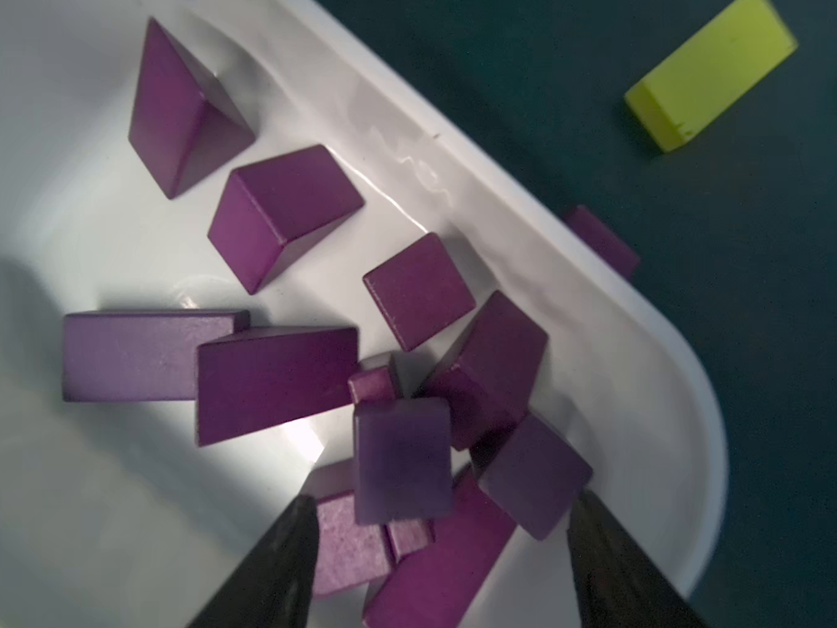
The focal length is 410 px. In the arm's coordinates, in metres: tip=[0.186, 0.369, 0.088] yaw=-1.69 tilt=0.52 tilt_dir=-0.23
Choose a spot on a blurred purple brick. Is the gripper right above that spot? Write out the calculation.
Blurred purple brick: pixel (402, 459)
Going straight down, the gripper lands at: (429, 472)
Gap right in the image ~ -0.009 m
Gap up in the image ~ 0.004 m
Image right, in the arm's axes = (cos(yaw), sin(yaw)) = (cos(-1.69), sin(-1.69)) = (-0.119, -0.993)
Image up, in the arm's axes = (-sin(yaw), cos(yaw)) = (0.993, -0.119)
Move = gap right * image right + gap up * image up = -0.009 * (-0.119, -0.993) + 0.004 * (0.993, -0.119) = (0.005, 0.008) m
New position = tip + move = (0.186, 0.369) + (0.005, 0.008) = (0.191, 0.377) m
Distance to move = sqrt(0.005**2 + 0.008**2) = 0.009 m
Lined up (within 0.02 m)? 0.009 < 0.02, so yes
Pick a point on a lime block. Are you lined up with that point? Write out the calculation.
Lime block: pixel (712, 66)
Going straight down, the gripper lands at: (429, 472)
Gap right in the image ~ 0.114 m
Gap up in the image ~ 0.138 m
Image right, in the arm's axes = (cos(yaw), sin(yaw)) = (cos(-1.69), sin(-1.69)) = (-0.119, -0.993)
Image up, in the arm's axes = (-sin(yaw), cos(yaw)) = (0.993, -0.119)
Move = gap right * image right + gap up * image up = 0.114 * (-0.119, -0.993) + 0.138 * (0.993, -0.119) = (0.123, -0.130) m
New position = tip + move = (0.186, 0.369) + (0.123, -0.130) = (0.309, 0.239) m
Distance to move = sqrt(0.123**2 + (-0.130)**2) = 0.179 m
Lined up (within 0.02 m)? 0.179 >= 0.02, so no
